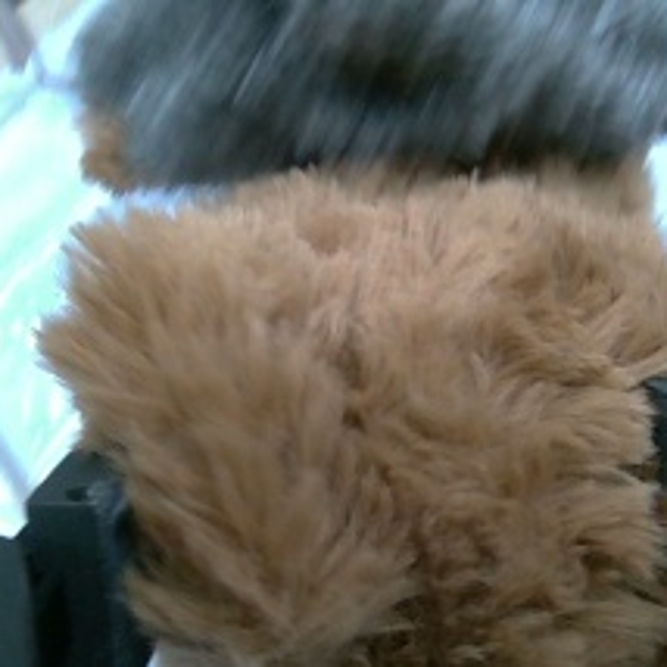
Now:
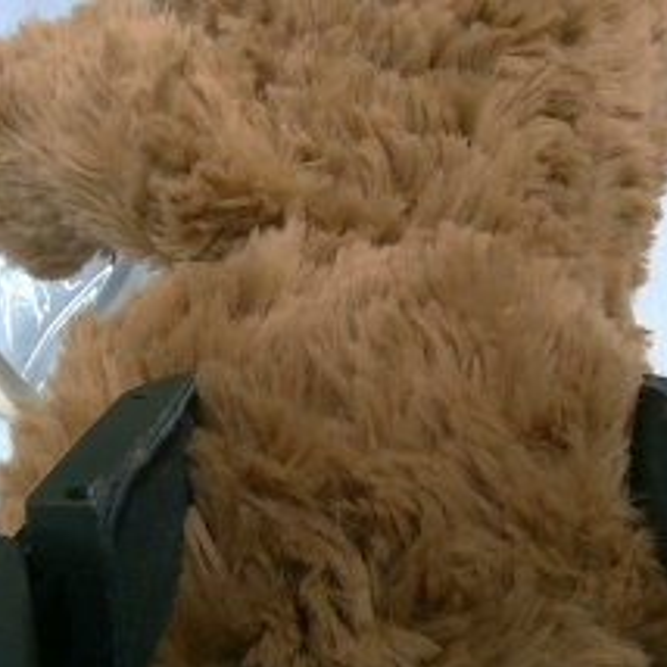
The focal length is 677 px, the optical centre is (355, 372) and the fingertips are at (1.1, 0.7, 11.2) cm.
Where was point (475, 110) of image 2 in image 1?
[426, 344]
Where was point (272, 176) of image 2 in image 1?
[296, 370]
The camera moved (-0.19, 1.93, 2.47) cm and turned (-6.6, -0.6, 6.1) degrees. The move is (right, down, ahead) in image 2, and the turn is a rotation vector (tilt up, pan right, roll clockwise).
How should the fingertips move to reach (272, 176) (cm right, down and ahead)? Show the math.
Match in image 1: (296, 370)
Lens distortion: small
With the camera's turn undone = (296, 370) rotated by (6.6, 0.6, -6.1) degrees = (299, 298)
Shift in y = 298 - 176 = 122 px
Pixels from centre = 298 - 372 = -74 px
Depth = (focal length * move down - pixels from centre * move ahead) / shift = (677 * 1.93 - (-74) * 2.47) / 122 = (1306.61 - (-182.78)) / 122 = 1489.39 / 122 = 12.2 cm
Right of the camera = (x - centre x) * depth / focal length = (272 - 355) * 12.2 / 677 = -1.5 cm
Down from the camera = (y - centre y) * depth / focal length = (176 - 372) * 12.2 / 677 = -3.5 cm
Offset = (right, down, depth) - fingertips = (-1.5, -3.5, 12.2) - (1.1, 0.7, 11.2) = (-2.6, -4.2, 1.0) cm
Would the fingertips close on that exact spot? no
